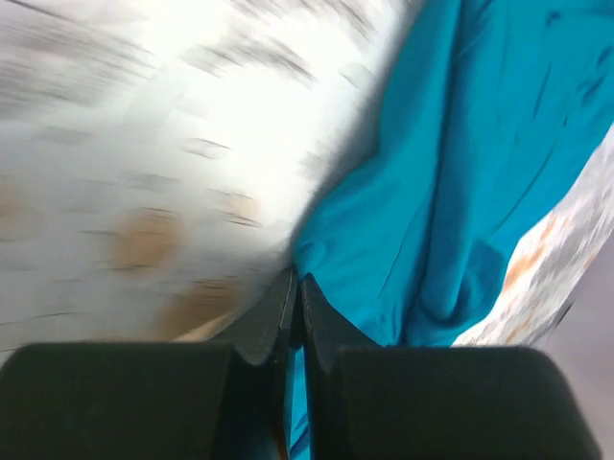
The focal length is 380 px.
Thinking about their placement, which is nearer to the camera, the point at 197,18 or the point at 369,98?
the point at 197,18

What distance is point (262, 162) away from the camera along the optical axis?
0.114m

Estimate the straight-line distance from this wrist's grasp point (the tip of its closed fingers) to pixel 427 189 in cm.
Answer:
6.9

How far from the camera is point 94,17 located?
0.072 metres

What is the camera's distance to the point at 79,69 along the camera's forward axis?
7.5 centimetres

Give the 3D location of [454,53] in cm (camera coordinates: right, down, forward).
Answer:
(5.6, -6.5, 13.4)

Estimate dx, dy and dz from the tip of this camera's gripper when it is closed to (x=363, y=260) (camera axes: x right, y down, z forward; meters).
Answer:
(0.029, -0.007, 0.012)

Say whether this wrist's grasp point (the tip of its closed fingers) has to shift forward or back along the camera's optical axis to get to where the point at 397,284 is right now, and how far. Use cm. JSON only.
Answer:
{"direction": "forward", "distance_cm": 3.7}

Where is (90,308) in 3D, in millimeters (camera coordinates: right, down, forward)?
(-58, 21, 104)

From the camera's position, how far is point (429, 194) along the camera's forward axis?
16.6 centimetres

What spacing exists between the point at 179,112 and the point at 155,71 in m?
0.011

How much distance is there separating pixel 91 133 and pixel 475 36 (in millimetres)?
129

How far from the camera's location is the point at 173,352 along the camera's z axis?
0.033m

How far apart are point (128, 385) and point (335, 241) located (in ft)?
0.391

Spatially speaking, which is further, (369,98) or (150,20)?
(369,98)

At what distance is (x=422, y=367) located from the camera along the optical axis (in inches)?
1.27

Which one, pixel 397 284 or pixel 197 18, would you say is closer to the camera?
pixel 197 18

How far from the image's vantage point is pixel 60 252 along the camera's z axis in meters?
0.091

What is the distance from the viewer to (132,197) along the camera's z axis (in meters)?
0.095

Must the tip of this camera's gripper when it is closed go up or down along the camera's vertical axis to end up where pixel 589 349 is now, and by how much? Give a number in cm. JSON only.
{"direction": "down", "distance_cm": 20.6}

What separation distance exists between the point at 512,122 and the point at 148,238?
6.96 inches

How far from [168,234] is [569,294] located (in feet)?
2.718

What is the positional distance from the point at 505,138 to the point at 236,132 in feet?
0.481

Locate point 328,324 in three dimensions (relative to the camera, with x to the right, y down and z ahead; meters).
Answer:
(0.007, 0.022, 0.091)

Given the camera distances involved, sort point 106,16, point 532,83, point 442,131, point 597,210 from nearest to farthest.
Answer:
point 106,16 < point 442,131 < point 532,83 < point 597,210

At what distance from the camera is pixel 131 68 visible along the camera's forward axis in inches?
3.17

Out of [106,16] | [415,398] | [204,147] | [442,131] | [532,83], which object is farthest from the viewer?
[532,83]
